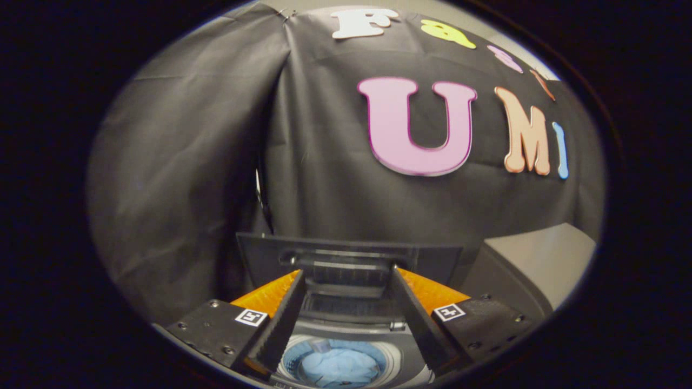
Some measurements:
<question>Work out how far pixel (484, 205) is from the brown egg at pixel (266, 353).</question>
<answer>not found</answer>
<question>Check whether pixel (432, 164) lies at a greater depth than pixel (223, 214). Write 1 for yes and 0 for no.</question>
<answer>1</answer>
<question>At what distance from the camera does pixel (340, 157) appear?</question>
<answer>approx. 435mm</answer>
